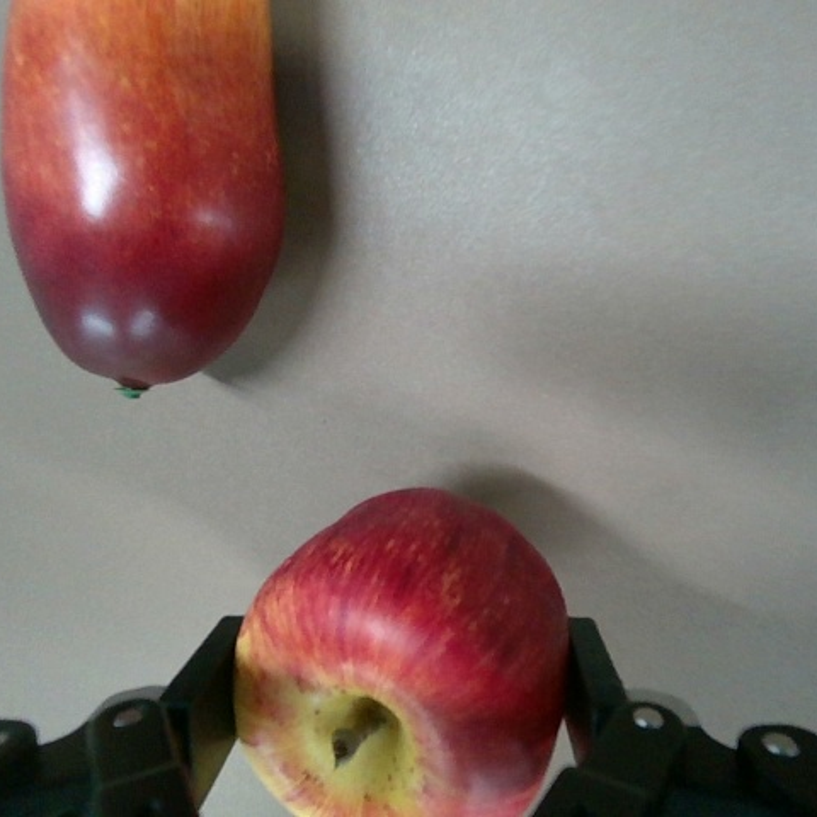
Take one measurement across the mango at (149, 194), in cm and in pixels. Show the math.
True span ≈ 6.1 cm
Opposite edges: (4, 194), (283, 194)
Span in pixels = 283 - 4 = 279 px
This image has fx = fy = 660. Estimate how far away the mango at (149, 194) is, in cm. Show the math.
Depth = focal length × true span / span in pixels = 660 × 6.1 / 279 = 14.4 cm
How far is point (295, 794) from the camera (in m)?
0.125
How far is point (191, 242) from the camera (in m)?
0.145
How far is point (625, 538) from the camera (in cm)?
18.3
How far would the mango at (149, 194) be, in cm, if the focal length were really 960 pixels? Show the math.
Depth = focal length × true span / span in pixels = 960 × 6.1 / 279 = 21.0 cm
